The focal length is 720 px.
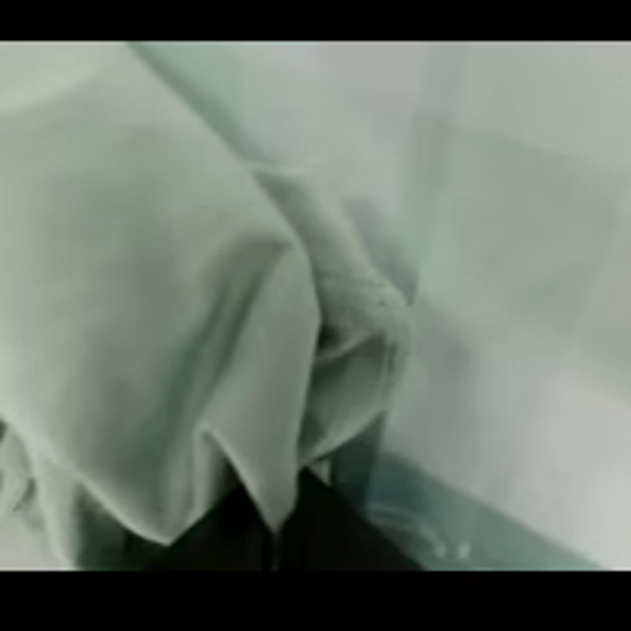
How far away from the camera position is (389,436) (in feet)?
0.594

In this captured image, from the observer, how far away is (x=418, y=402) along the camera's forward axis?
6.75 inches

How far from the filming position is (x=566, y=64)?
0.120m

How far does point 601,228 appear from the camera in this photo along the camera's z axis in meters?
0.129

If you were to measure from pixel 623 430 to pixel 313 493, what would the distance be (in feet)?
0.221

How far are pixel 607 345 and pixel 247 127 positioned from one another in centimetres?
8.7

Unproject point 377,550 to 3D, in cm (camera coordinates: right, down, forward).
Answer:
(1.2, 4.5, 13.9)

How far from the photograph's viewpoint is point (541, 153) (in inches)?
5.05

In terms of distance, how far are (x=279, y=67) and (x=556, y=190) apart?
6.1 cm

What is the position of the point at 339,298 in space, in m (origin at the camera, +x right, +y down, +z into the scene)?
(0.005, -0.004, 0.157)

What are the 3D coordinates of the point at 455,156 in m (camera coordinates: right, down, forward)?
(0.026, -0.029, 0.137)

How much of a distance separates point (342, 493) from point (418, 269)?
7.8 centimetres

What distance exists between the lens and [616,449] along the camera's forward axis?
0.148 meters

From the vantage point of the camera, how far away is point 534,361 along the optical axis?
14.9 cm

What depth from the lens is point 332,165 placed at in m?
0.154

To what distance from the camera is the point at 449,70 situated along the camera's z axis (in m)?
0.130

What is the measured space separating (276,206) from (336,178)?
0.015 meters

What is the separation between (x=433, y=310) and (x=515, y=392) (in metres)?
0.024
